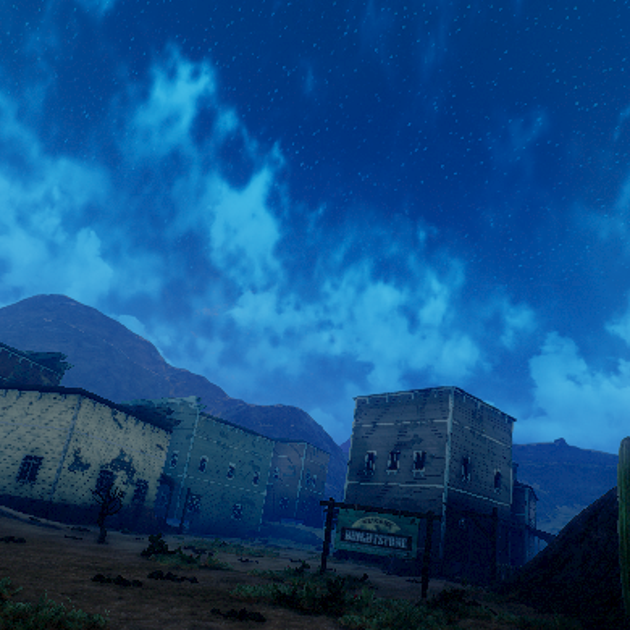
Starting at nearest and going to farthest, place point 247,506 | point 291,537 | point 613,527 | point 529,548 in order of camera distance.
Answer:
point 613,527
point 529,548
point 247,506
point 291,537

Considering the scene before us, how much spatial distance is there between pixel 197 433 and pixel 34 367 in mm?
16297

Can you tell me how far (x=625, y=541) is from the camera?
6.45m

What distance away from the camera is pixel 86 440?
30.4 meters

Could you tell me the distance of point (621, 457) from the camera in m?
7.00

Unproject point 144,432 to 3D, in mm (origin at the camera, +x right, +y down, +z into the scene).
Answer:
(-11848, 8402, 35639)

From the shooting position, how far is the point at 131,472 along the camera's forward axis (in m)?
34.2

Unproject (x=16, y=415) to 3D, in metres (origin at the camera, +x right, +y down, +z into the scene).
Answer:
(-17.77, 6.24, 30.74)

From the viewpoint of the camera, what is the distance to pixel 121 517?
30497mm

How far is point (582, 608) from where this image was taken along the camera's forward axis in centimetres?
1007

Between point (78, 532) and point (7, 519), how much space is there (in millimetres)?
2523

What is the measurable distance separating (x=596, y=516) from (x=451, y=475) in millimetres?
17594

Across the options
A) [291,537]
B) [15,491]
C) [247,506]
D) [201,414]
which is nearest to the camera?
[15,491]

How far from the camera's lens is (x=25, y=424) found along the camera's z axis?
99.5 feet

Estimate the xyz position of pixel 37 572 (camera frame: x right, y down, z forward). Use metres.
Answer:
(-4.37, 4.11, 7.87)

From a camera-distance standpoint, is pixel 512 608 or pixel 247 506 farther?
pixel 247 506

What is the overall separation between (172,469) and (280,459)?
80.0 ft

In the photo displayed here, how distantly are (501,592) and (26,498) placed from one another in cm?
2544

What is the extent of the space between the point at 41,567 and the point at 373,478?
2711 cm

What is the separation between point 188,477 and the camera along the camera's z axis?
49103 mm

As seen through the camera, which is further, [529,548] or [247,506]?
[247,506]

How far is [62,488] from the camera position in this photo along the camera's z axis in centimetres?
2850

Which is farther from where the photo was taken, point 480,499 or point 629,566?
point 480,499
